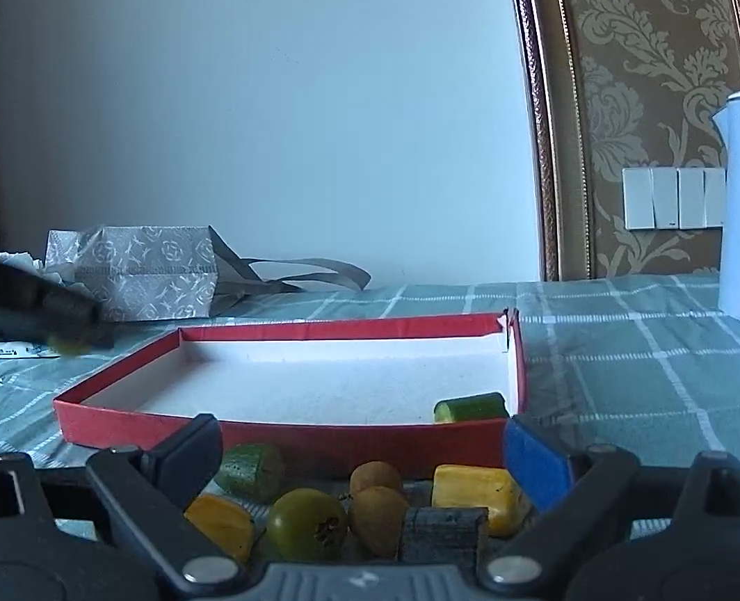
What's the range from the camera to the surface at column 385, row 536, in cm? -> 21 centimeters
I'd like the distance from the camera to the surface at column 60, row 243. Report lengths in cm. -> 66 centimeters
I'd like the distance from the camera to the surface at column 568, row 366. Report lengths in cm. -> 39 centimeters
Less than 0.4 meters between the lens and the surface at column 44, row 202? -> No
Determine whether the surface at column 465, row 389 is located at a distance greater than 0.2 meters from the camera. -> Yes
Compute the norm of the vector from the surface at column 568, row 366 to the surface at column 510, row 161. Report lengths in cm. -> 47 centimeters
